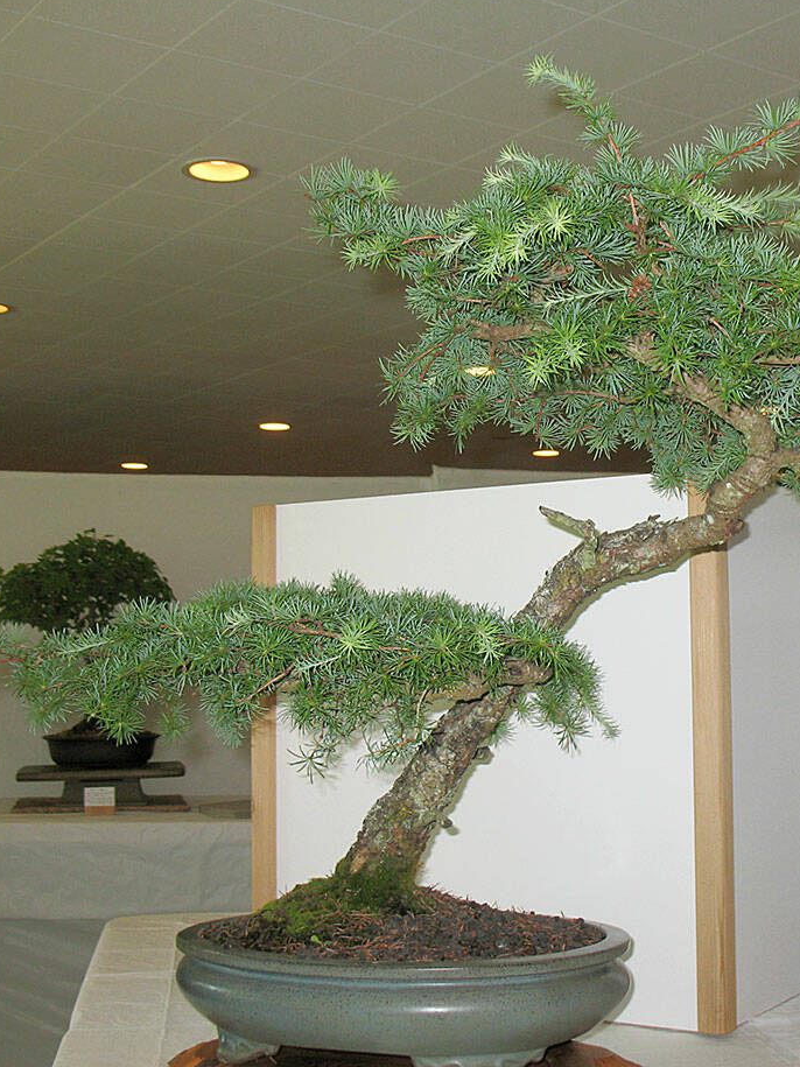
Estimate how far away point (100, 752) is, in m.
3.430
